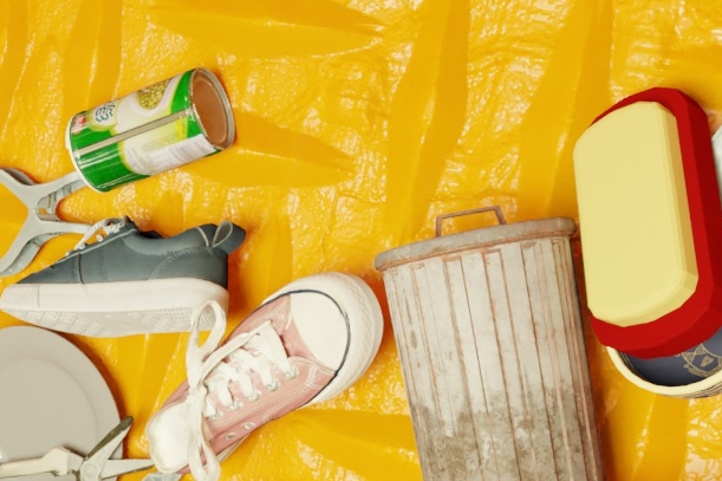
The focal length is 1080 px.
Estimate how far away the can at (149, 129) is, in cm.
85.9
